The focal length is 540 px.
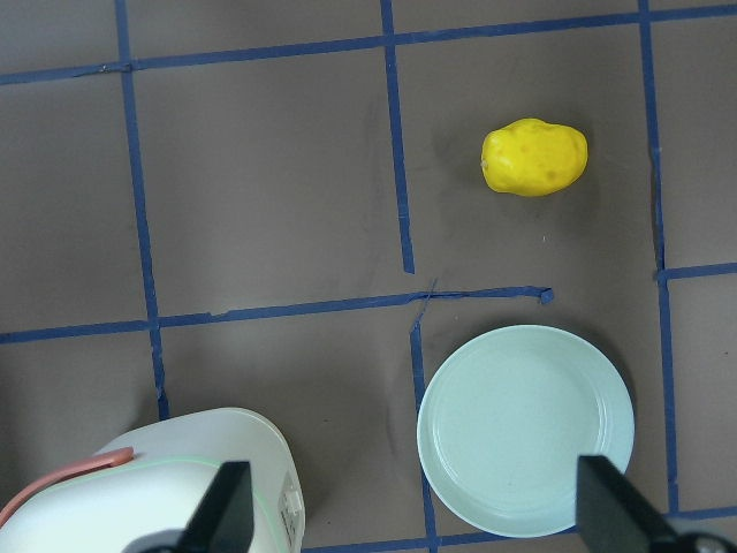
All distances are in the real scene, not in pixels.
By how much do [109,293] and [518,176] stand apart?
387 millimetres

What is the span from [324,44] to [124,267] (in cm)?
27.8

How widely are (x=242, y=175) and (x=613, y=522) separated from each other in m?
0.438

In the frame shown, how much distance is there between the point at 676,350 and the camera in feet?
1.665

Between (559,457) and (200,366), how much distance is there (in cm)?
35.0

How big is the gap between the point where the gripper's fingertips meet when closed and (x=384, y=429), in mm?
364

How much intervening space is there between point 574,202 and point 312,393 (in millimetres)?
304

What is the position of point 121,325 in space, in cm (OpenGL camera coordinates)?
(-23.6, -4.6, -50.7)

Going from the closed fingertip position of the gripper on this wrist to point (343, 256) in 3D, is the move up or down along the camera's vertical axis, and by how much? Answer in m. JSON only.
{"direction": "up", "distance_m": 0.077}

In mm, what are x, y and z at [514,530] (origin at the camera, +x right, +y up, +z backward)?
(133, -236, -497)

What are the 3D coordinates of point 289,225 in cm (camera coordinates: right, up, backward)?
(-7.6, 4.8, -50.0)

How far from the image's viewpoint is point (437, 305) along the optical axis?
19.90 inches

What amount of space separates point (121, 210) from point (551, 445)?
45.9 centimetres

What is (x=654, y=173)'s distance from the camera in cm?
49.6

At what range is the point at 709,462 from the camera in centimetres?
51.4

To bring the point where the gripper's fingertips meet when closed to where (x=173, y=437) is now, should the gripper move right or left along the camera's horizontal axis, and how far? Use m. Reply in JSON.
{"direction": "left", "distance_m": 0.165}

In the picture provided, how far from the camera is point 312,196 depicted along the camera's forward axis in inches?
19.61

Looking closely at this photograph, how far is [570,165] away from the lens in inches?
17.69

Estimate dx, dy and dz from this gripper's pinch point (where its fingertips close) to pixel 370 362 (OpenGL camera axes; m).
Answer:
(-0.012, -0.024, -0.349)

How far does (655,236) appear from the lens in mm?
500

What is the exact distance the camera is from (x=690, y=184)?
1.632 ft

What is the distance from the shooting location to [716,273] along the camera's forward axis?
0.503 metres
